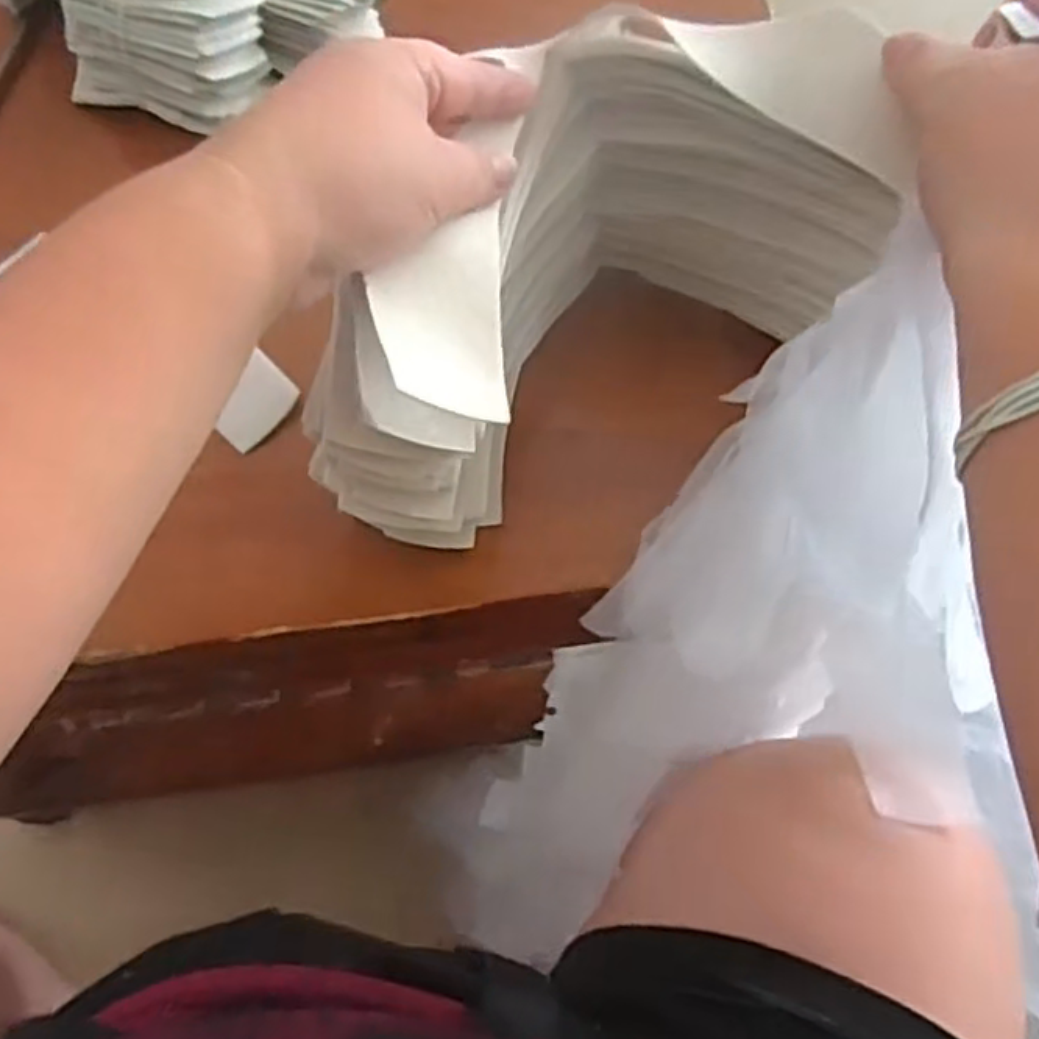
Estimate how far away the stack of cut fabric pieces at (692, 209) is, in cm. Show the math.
Opposite edges: (302, 420), (880, 45)
Actual span ≈ 29.1 cm
Span in pixels = sqrt((880 - 302)^2 + (420 - 45)^2) = 689 px
Focal length ≈ 970 px
Depth = focal length * actual span / span in pixels = 970 * 29.1 / 689 = 41.0 cm
